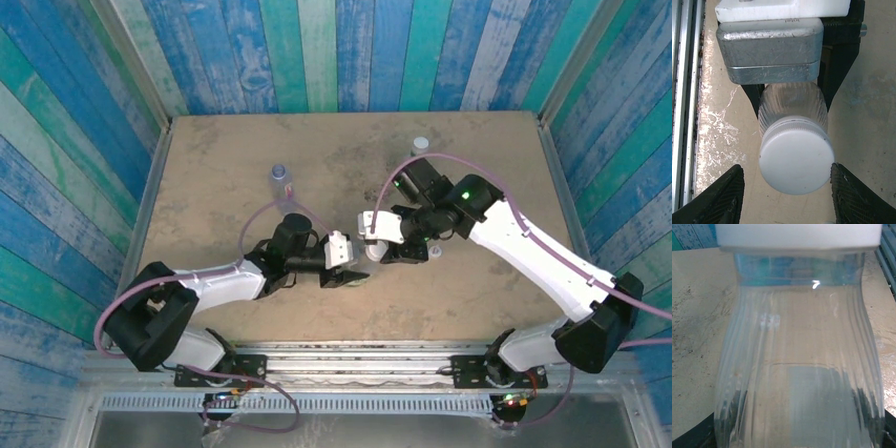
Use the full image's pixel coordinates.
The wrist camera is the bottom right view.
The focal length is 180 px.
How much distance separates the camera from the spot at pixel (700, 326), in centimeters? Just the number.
33.7
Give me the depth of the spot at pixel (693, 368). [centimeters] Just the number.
27.6
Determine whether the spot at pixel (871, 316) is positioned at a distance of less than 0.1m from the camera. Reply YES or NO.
NO
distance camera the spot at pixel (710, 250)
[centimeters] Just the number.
58.7
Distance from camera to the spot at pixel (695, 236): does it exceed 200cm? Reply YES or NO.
NO
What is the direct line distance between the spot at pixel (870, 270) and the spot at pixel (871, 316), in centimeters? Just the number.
14.7
